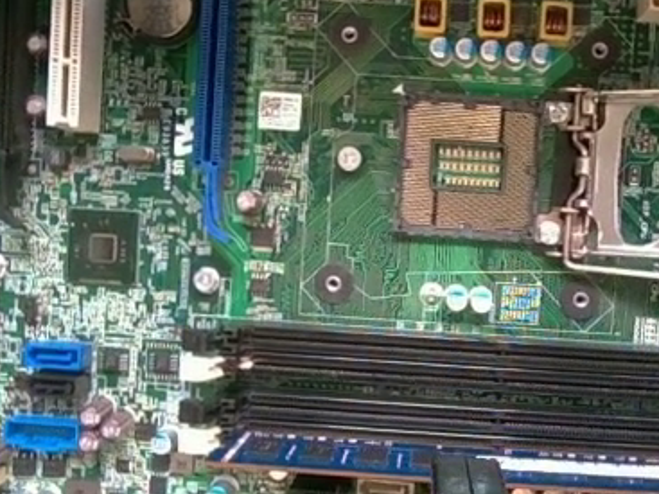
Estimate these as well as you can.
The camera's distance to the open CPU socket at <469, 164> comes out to two hundred ten millimetres.
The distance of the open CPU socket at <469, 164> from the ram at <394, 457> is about eighty-eight millimetres.
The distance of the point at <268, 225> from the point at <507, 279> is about seventy-five millimetres.
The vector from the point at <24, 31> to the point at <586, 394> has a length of one hundred ninety-eight millimetres.
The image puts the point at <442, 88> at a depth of two hundred twelve millimetres.
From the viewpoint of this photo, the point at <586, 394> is two hundred four millimetres away.
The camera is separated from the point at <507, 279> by two hundred eleven millimetres.
